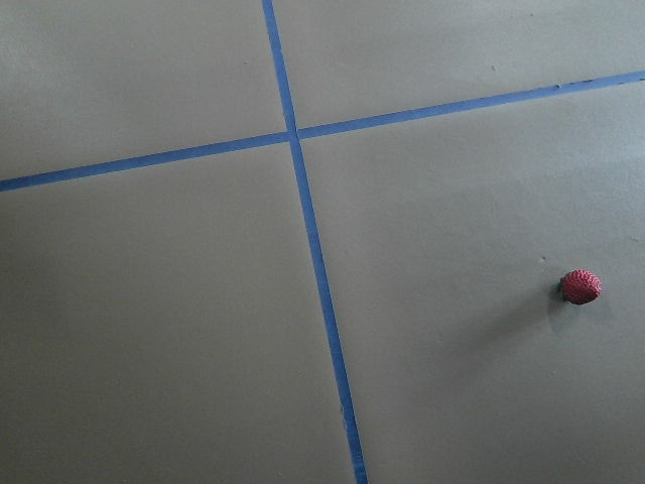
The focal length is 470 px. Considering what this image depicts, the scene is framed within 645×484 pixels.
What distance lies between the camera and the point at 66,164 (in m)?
0.425

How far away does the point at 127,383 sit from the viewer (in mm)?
402

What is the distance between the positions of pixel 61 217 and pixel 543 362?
45.1cm

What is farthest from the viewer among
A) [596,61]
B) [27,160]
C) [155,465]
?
[596,61]

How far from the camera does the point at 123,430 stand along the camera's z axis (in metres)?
0.397

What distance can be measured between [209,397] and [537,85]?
0.425 m

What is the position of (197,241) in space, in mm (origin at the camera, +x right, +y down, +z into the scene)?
(-113, -3, 422)

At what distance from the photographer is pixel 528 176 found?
1.460 ft

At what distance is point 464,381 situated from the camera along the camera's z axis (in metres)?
0.416

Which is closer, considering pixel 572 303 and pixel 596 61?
pixel 572 303

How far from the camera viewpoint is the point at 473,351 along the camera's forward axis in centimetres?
42.0

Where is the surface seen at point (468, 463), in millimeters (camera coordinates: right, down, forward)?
(126, 190, 407)

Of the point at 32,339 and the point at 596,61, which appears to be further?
the point at 596,61

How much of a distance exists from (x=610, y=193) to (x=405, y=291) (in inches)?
8.69

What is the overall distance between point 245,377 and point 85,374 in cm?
13.7

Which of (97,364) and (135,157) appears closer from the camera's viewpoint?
(97,364)

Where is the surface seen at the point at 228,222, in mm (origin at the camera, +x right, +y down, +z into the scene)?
(-86, -20, 425)

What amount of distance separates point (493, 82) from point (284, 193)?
231mm

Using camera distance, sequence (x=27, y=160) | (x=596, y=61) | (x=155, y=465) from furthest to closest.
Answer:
1. (x=596, y=61)
2. (x=27, y=160)
3. (x=155, y=465)

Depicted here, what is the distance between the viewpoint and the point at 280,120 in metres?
0.441

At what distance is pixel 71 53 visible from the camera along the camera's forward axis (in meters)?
0.439

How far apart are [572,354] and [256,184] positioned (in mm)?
327

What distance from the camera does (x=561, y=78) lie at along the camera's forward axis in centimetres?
46.0
